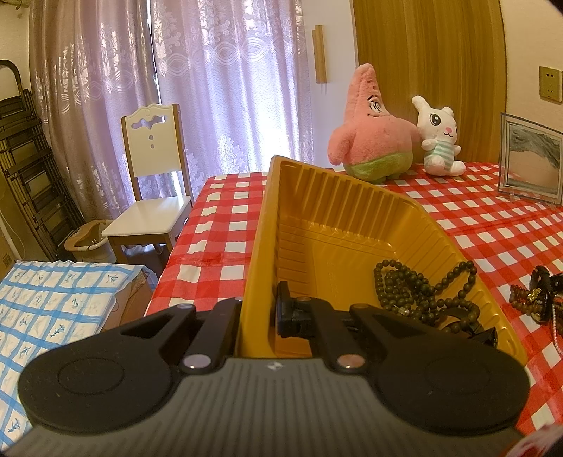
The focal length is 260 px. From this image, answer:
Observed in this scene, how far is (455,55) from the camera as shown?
1.405ft

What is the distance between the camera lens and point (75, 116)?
119.6 cm

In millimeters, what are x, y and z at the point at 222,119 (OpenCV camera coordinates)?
(-272, -542, 1281)

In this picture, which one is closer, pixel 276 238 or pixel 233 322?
pixel 233 322

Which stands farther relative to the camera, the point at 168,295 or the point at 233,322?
the point at 168,295

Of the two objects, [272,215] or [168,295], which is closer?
[272,215]

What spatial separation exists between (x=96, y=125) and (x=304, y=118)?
4.022 feet

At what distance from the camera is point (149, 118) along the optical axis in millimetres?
1199

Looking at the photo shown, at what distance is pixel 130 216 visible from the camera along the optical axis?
1.231 m

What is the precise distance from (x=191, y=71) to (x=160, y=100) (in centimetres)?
22.9

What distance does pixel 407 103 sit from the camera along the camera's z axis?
500 mm

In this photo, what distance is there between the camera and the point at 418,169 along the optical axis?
537 mm

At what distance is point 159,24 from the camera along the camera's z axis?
989mm

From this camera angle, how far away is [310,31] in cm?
89.7

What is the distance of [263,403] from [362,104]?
1.689ft

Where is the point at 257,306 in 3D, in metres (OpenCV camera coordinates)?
(-0.007, 0.035, 0.107)

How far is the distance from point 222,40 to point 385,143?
3.669 feet

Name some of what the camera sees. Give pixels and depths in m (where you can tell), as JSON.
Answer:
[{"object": "dark bead strand", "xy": [418, 291]}, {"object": "gold plastic tray", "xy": [352, 225], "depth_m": 0.317}, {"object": "white chair", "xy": [154, 183], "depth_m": 1.406}, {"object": "pink star plush", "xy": [369, 133], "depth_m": 0.434}, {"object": "red-checked tablecloth", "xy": [493, 218], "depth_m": 0.340}]
